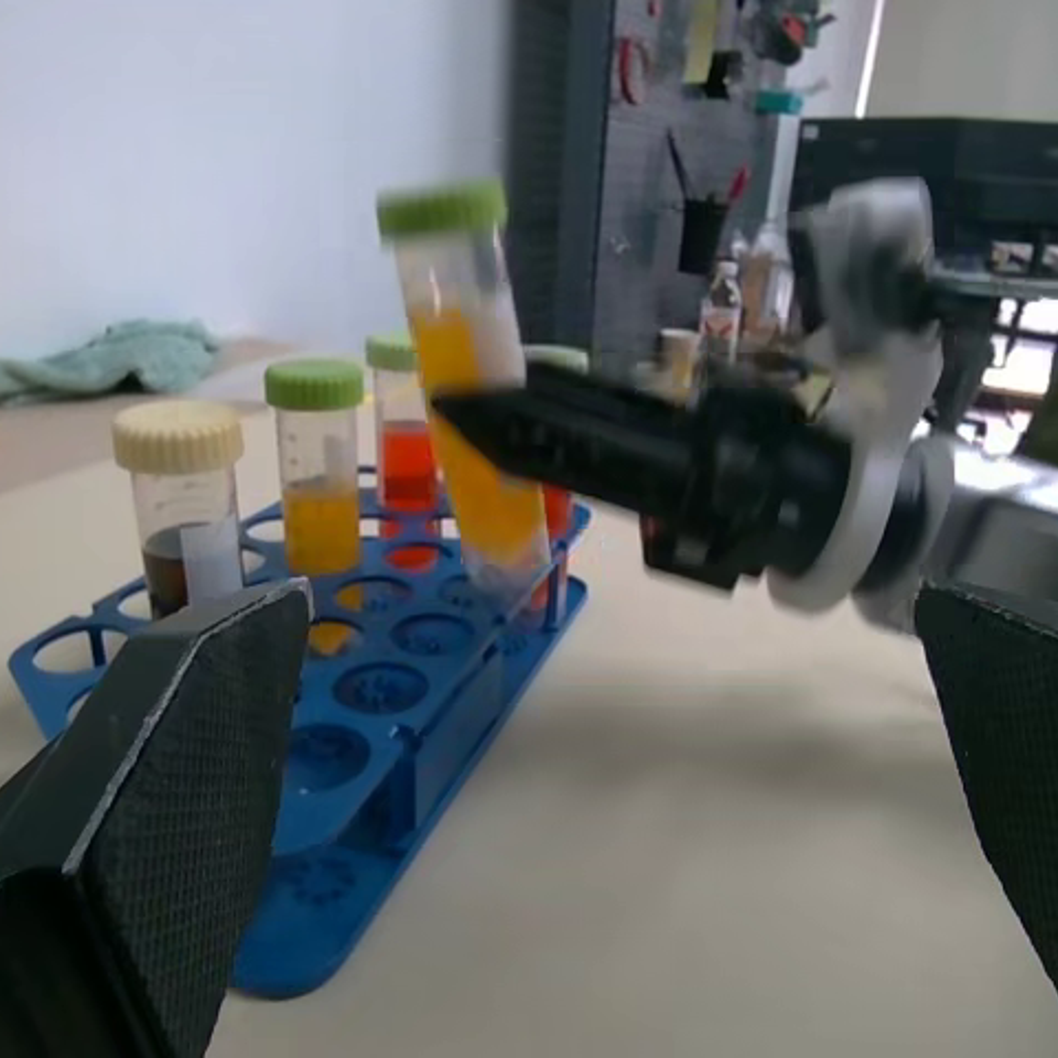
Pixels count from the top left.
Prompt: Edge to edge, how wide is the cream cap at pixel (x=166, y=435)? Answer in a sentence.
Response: Edge to edge, the cream cap at pixel (x=166, y=435) spans 1.3 inches.

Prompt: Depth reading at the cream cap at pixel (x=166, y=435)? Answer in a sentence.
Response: Seen from the camera, the cream cap at pixel (x=166, y=435) lies at a depth of 9.1 inches.

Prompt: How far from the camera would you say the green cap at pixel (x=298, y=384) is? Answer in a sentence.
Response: The camera sees the green cap at pixel (x=298, y=384) at a depth of 11.5 inches.

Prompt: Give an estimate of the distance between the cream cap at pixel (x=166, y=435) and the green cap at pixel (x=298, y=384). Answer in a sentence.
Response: The estimated distance from the green cap at pixel (x=298, y=384) to the cream cap at pixel (x=166, y=435) is 2.7 inches.

